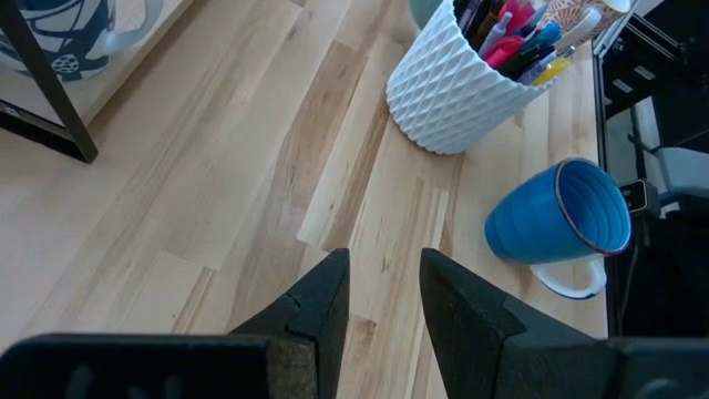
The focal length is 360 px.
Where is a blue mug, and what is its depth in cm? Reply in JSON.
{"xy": [559, 221], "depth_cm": 28.5}
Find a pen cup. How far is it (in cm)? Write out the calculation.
Position in the image: (451, 99)
Opposite edges: (408, 51), (500, 122)
Size in the image = √((500 - 408)² + (122 - 51)²) = 116 px
Actual size ≈ 11.1 cm
Depth = focal length × actual size / size in the image = 360 × 11.1 / 116 = 34.4 cm
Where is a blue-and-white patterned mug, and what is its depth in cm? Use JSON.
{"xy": [72, 23], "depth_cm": 18.6}
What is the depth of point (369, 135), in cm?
36.6
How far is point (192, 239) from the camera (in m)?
0.27
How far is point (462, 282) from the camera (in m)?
0.08
